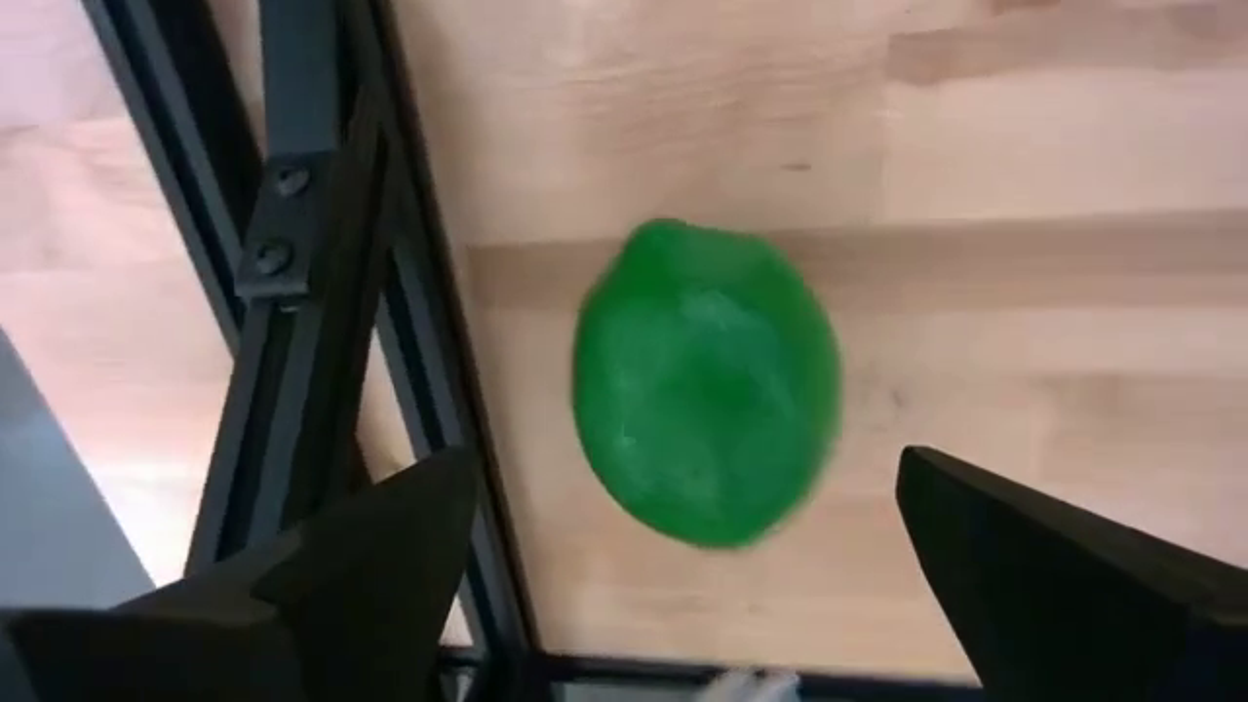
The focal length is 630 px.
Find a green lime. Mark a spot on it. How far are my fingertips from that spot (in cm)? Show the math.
Where the fingertips would meet: pixel (687, 467), depth ~ 11.0 cm
Green lime: pixel (706, 381), depth ~ 13.6 cm
Ahead = object depth - fingertip depth = 13.6 - 11.0 = 2.6 cm
Right of the fingertips ~ 0.7 cm
Down from the fingertips ~ -1.4 cm
Distance = sqrt(ahead**2 + right**2 + down**2) = sqrt(2.6**2 + 0.7**2 + (-1.4)**2) = 3.0 cm
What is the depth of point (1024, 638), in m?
0.07
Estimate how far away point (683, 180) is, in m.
0.18
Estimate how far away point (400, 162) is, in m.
0.17
